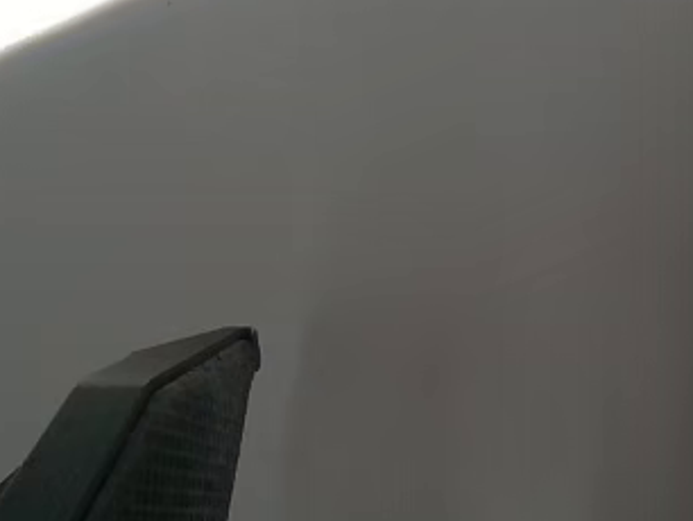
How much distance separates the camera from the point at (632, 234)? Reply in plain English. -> Its depth is about 0.107 m.
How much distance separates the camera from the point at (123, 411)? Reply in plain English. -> Its depth is about 0.073 m.
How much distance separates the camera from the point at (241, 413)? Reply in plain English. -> Its depth is about 0.099 m.
